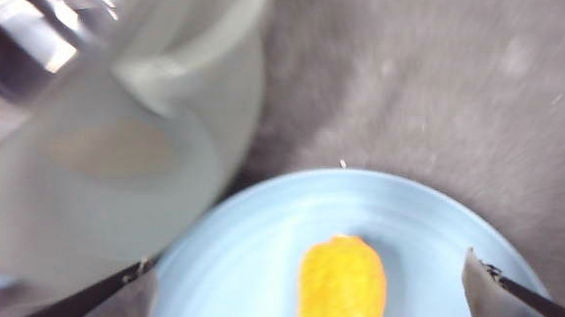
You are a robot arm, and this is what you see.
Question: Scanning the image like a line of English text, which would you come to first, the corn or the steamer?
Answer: The steamer

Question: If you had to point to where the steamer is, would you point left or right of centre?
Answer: Left

